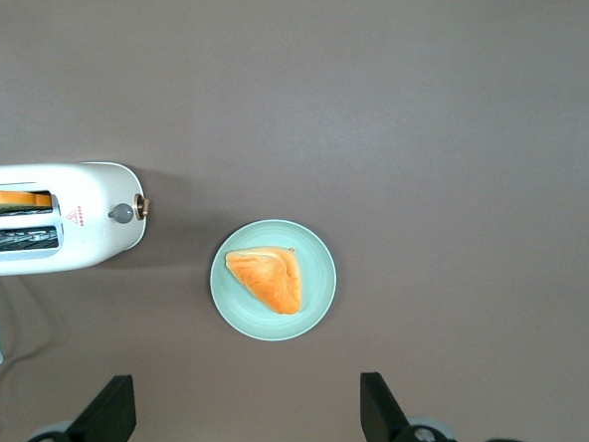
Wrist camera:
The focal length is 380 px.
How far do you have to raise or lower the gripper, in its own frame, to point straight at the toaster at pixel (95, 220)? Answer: 0.037 metres up
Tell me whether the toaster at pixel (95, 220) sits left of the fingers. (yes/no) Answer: Yes
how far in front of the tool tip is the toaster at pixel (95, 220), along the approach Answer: 0.299 metres
